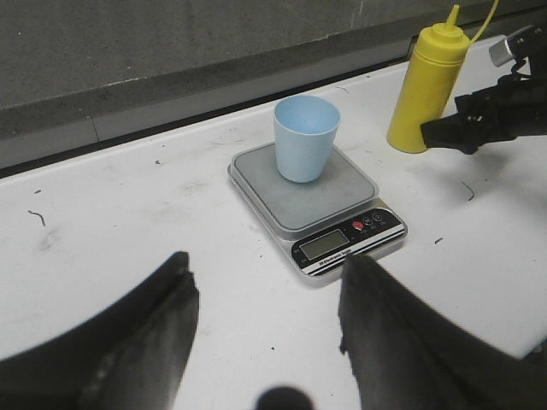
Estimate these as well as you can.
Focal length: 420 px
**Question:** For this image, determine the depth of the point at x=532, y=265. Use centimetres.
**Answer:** 47.8 cm

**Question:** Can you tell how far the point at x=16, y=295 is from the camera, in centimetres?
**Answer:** 41.8 cm

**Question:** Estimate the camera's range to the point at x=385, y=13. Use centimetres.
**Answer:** 74.6 cm

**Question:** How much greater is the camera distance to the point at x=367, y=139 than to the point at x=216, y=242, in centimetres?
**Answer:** 15.6 cm

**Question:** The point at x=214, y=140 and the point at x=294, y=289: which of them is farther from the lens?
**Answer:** the point at x=214, y=140

